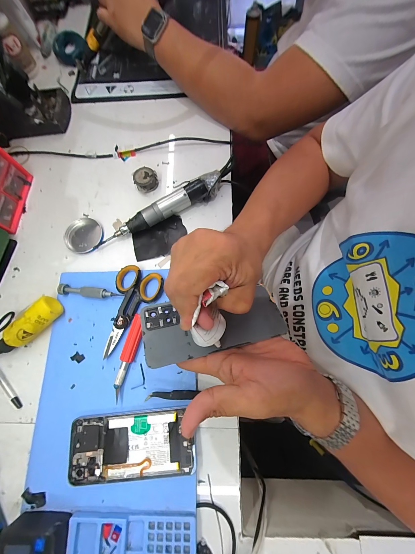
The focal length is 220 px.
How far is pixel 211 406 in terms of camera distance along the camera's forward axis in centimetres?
16.9

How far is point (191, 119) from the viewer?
0.46 metres

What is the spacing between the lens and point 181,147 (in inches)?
17.34

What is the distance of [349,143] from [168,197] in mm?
261

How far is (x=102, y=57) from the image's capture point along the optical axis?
1.742ft

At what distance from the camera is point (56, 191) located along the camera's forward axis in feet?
1.40

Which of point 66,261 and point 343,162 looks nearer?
point 343,162

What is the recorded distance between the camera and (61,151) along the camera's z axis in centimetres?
45.2

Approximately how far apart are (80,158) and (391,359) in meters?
0.58

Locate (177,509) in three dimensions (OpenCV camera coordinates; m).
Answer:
(-0.036, 0.282, 0.268)

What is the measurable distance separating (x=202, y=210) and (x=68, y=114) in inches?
14.83

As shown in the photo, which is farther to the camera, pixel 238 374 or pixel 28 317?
pixel 28 317

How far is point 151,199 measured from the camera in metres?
0.41

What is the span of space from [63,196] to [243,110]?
36.7 centimetres

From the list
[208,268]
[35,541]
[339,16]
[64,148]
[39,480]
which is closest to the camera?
[208,268]

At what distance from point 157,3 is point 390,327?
0.69 metres

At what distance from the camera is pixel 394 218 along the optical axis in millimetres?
205

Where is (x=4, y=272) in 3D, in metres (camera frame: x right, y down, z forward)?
(-0.353, -0.008, 0.385)

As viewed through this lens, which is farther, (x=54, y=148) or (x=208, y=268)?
(x=54, y=148)

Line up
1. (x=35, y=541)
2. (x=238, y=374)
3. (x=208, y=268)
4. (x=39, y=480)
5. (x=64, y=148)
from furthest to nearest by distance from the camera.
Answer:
1. (x=64, y=148)
2. (x=39, y=480)
3. (x=35, y=541)
4. (x=238, y=374)
5. (x=208, y=268)

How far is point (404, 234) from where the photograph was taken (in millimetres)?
195

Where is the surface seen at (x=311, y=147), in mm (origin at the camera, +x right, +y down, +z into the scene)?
(149, -186, 317)

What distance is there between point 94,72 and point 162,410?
0.72 meters
